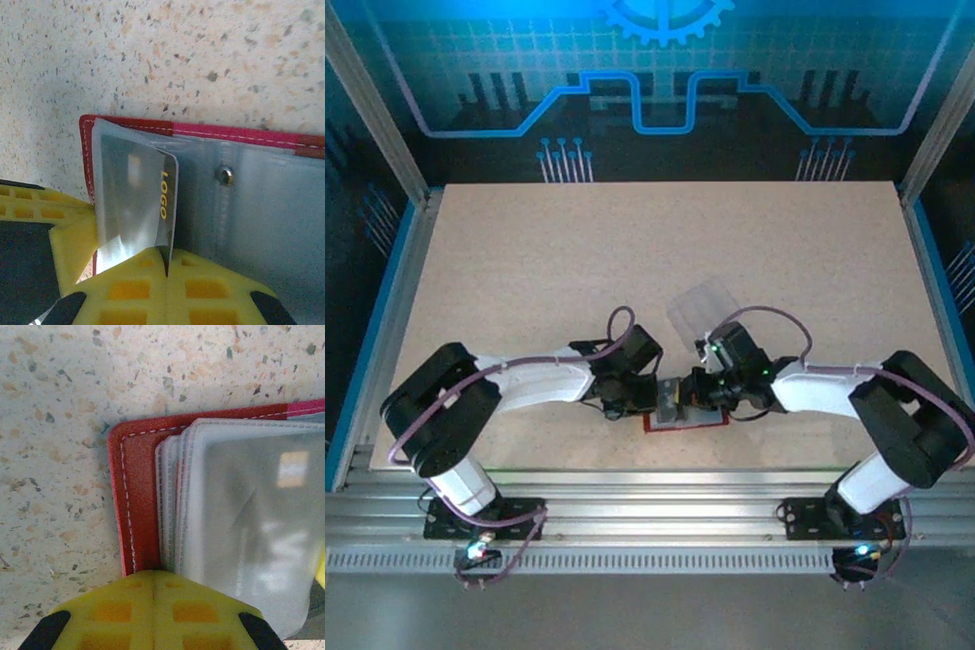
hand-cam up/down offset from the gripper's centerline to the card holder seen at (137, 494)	up 36 millimeters
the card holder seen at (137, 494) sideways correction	left 5 millimeters
